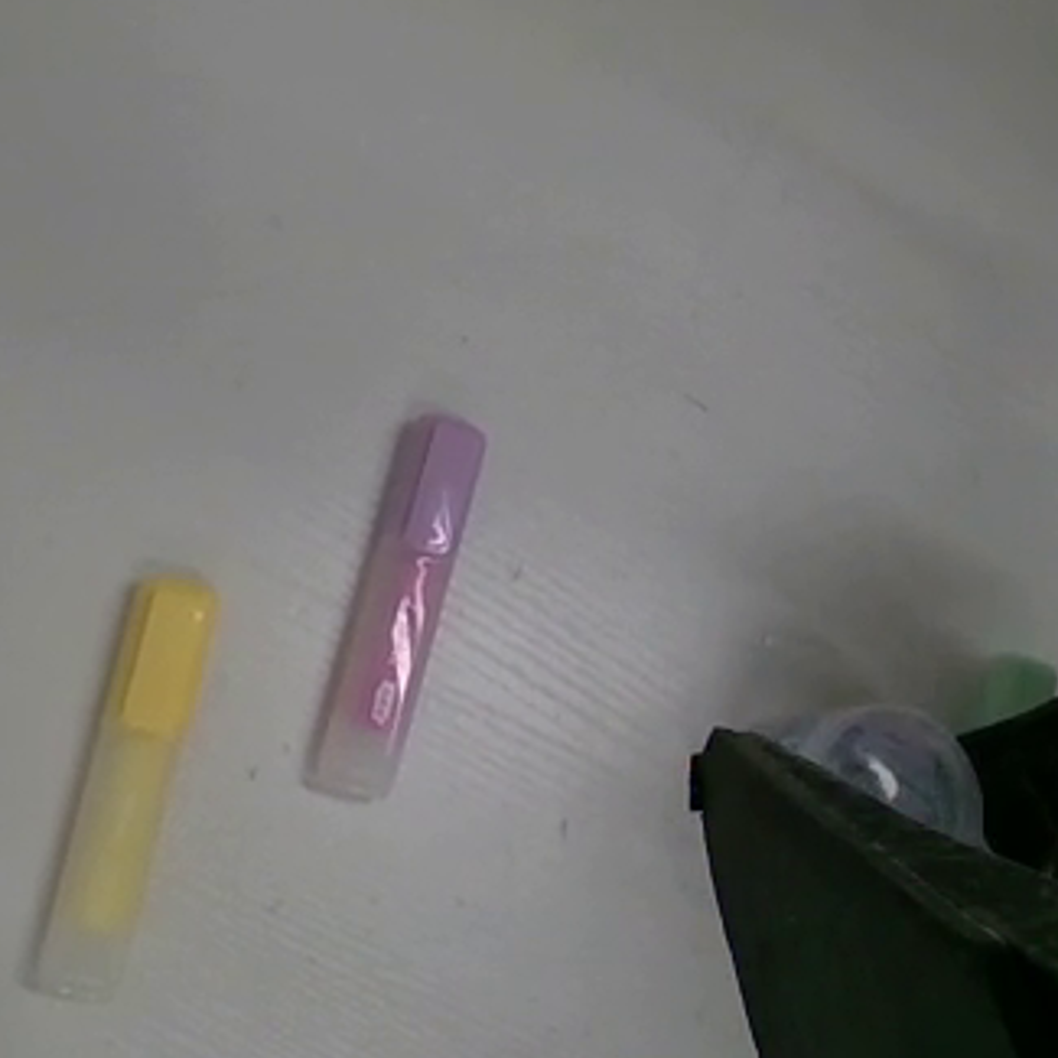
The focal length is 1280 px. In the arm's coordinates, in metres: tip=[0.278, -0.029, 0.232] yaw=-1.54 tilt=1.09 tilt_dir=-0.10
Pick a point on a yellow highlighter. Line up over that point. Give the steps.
Yellow highlighter: pixel (131, 779)
Going straight down, the gripper lands at: (156, 811)
Offset right in the picture ≈ -0.007 m
Offset up in the picture ≈ 0.009 m
Picture right, in the arm's axes = (cos(yaw), sin(yaw)) = (cos(-1.54), sin(-1.54)) = (0.031, -1.000)
Picture up, in the arm's axes = (-sin(yaw), cos(yaw)) = (1.000, 0.031)
Move = offset right × picture right + offset up × picture up = -0.007 × (0.031, -1.000) + 0.009 × (1.000, 0.031) = (0.009, 0.007) m
Target = tip + move = (0.278, -0.029) + (0.009, 0.007) = (0.287, -0.022) m
Length of the move = √(0.009² + 0.007²) = 0.011 m
Lined up before the move (within 0.02 m)? 0.011 < 0.02, so yes
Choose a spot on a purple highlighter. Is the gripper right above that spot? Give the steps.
Purple highlighter: pixel (405, 603)
Going straight down, the gripper lands at: (156, 811)
Offset right in the picture ≈ 0.071 m
Offset up in the picture ≈ 0.061 m
Picture right, in the arm's axes = (cos(yaw), sin(yaw)) = (cos(-1.54), sin(-1.54)) = (0.031, -1.000)
Picture up, in the arm's axes = (-sin(yaw), cos(yaw)) = (1.000, 0.031)
Move = offset right × picture right + offset up × picture up = 0.071 × (0.031, -1.000) + 0.061 × (1.000, 0.031) = (0.063, -0.069) m
Target = tip + move = (0.278, -0.029) + (0.063, -0.069) = (0.341, -0.098) m
Length of the move = √(0.063² + (-0.069)²) = 0.093 m
Lined up (within 0.02 m)? 0.093 ≥ 0.02, so no
